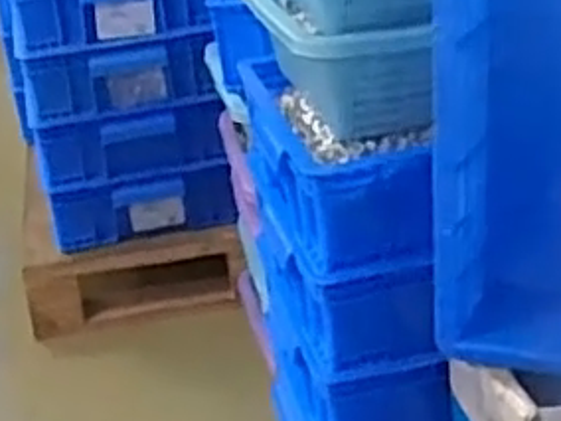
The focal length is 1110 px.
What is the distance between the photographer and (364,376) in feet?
3.401

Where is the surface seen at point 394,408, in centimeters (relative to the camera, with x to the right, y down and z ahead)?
(10.7, 18.6, 105.7)

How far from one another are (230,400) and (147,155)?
415 millimetres

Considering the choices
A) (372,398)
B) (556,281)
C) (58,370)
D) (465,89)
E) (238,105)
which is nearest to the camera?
(465,89)

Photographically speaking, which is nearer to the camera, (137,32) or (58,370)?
(137,32)

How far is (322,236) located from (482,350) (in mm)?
168

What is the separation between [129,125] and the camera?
162.2 cm

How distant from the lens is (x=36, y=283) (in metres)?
1.674

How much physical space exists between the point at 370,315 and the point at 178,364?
30.89 inches

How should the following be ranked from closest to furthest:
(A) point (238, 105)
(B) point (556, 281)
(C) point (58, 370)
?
(B) point (556, 281)
(A) point (238, 105)
(C) point (58, 370)

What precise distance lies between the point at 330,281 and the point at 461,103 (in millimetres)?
230

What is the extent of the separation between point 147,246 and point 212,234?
0.337 feet

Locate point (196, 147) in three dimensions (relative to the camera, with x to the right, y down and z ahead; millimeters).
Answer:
(-125, -94, 1652)

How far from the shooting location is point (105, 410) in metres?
1.738

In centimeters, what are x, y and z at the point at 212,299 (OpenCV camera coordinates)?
(-10.7, 13.9, 174.4)

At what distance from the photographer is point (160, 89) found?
1.598 metres

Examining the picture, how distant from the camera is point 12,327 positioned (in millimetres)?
1661

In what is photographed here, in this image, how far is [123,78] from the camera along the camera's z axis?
62.48 inches

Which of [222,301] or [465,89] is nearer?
[465,89]

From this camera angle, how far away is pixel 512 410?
85.3cm

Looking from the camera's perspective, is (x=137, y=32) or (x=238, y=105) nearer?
(x=238, y=105)

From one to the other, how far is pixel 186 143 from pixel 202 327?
0.989ft

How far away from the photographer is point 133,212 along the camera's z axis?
66.47 inches
